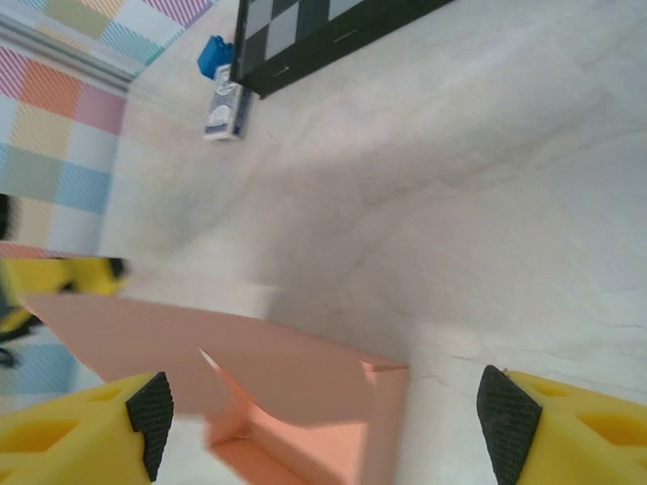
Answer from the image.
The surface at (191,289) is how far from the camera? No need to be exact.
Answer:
46 centimeters
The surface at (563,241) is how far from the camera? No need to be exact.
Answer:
20 centimeters
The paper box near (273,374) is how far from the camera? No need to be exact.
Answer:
17 centimeters
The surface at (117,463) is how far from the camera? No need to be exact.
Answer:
7 centimeters
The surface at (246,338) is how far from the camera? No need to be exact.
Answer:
21 centimeters
